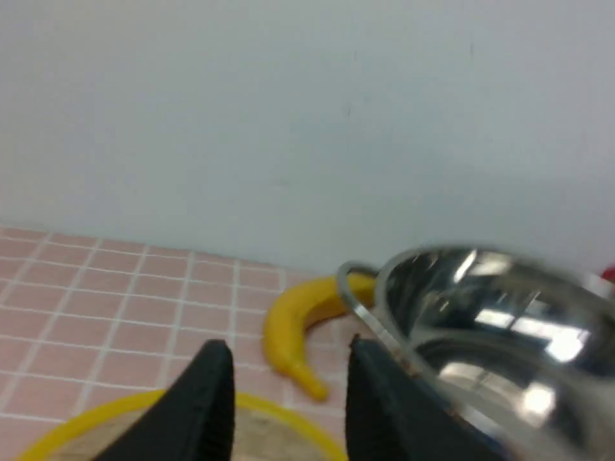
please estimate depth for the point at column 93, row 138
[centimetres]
52.2 cm
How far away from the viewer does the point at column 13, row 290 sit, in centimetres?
45.6 cm
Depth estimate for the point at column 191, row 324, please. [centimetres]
46.9 cm
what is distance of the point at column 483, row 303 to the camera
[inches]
21.0 in
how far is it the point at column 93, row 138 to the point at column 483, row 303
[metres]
0.386 m
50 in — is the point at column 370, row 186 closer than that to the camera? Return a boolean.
true
